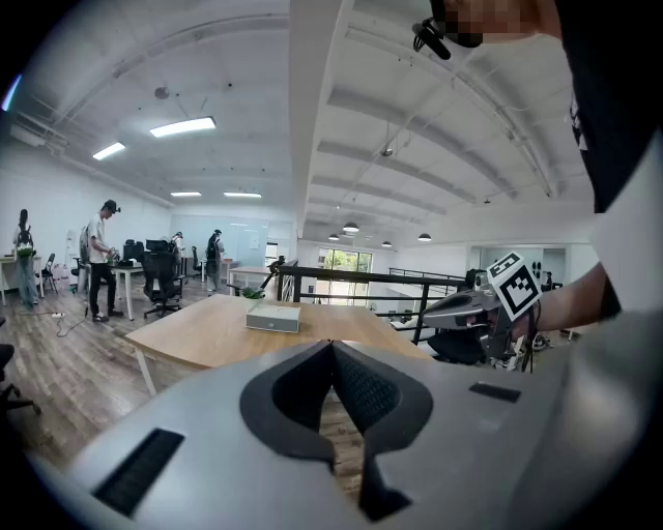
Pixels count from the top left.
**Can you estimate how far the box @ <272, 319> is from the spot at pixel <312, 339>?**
0.7 feet

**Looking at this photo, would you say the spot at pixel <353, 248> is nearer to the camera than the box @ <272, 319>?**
nope

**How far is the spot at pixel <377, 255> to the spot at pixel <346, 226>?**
8.9 feet

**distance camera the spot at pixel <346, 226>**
16.8 feet

